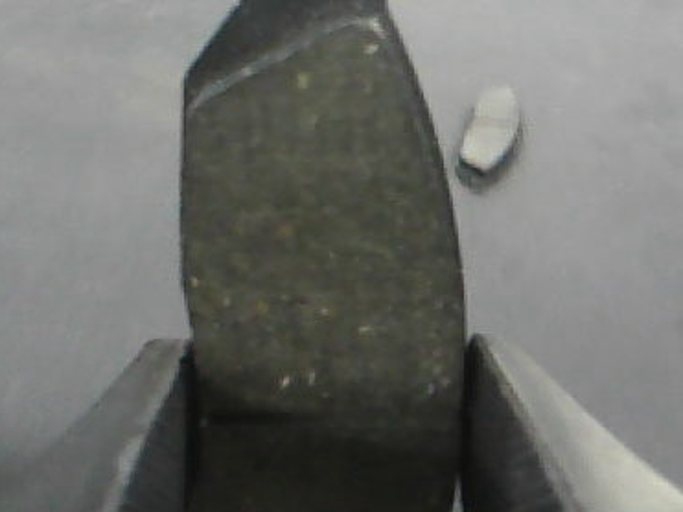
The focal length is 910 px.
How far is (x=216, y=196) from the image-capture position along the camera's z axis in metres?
0.109

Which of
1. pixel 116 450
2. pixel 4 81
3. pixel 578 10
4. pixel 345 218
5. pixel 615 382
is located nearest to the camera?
pixel 116 450

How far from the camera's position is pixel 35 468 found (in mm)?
85

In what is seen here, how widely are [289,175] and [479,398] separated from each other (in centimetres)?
3.4

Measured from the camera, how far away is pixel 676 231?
56.2 centimetres

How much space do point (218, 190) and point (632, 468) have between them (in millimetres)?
54

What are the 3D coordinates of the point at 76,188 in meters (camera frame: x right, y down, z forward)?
(-0.181, -0.046, 0.618)

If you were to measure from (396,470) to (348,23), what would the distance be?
0.059 meters

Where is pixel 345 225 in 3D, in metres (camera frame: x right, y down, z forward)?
(0.000, -0.004, 0.110)

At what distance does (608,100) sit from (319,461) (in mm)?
601

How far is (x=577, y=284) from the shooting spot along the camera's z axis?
53.3cm

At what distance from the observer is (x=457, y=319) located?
0.379 feet

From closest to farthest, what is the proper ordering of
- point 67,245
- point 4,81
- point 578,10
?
point 67,245 < point 4,81 < point 578,10

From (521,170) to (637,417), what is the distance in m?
0.201

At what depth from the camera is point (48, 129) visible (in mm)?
671

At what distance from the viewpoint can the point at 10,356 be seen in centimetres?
51.3

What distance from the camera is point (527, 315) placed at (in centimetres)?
51.7

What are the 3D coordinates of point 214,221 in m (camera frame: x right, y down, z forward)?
(-0.015, -0.004, 0.110)

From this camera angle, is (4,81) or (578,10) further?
(578,10)

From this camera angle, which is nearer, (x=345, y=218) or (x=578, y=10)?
(x=345, y=218)

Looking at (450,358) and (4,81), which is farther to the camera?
(4,81)

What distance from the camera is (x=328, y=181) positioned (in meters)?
0.108
